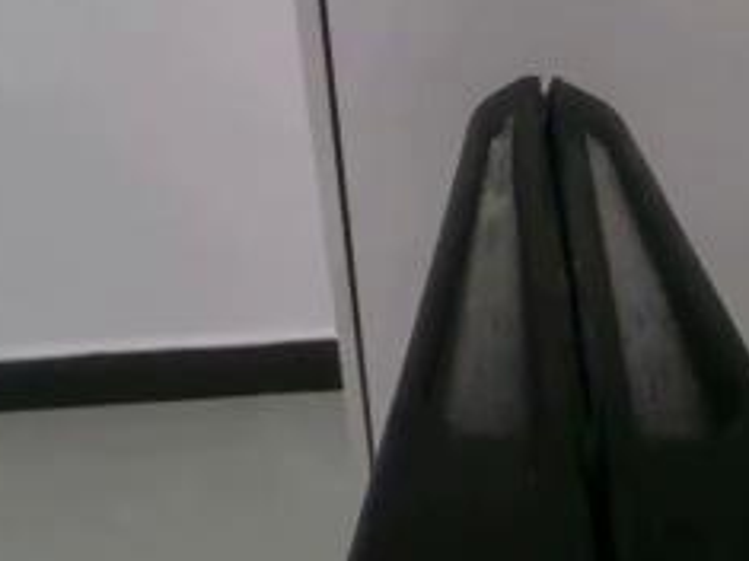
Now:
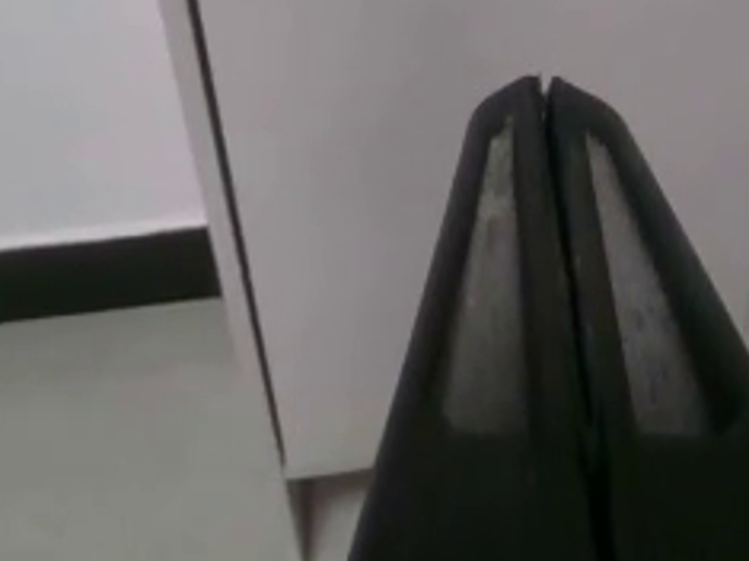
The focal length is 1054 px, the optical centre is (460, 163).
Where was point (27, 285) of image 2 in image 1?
[183, 375]
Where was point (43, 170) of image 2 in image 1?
[205, 293]
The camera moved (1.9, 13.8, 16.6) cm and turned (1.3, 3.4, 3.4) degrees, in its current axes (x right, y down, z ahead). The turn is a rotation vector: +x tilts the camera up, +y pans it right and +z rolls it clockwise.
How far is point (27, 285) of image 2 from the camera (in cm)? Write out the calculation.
Same point in image 1: (183, 375)
Lens distortion: small
With the camera's turn undone = (183, 375) rotated by (-1.3, -3.4, -3.4) degrees = (128, 422)
Parallax in y = 422 - 285 = 137 px
Pixels from centre = 422 - 163 = 259 px
Depth = (focal length × move down - pixels from centre × move ahead) / parallax = (1054 × 13.8 - 259 × 16.6) / 137 = (14545.2 - 4299.4) / 137 = 10245.8 / 137 = 74.8 cm
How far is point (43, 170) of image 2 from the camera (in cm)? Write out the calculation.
Same point in image 1: (205, 293)
Lens distortion: small
With the camera's turn undone = (205, 293) rotated by (-1.3, -3.4, -3.4) degrees = (146, 337)
Parallax in y = 337 - 170 = 167 px
Pixels from centre = 337 - 163 = 174 px
Depth = (focal length × move down - pixels from centre × move ahead) / parallax = (1054 × 13.8 - 174 × 16.6) / 167 = (14545.2 - 2888.4) / 167 = 11656.8 / 167 = 69.8 cm
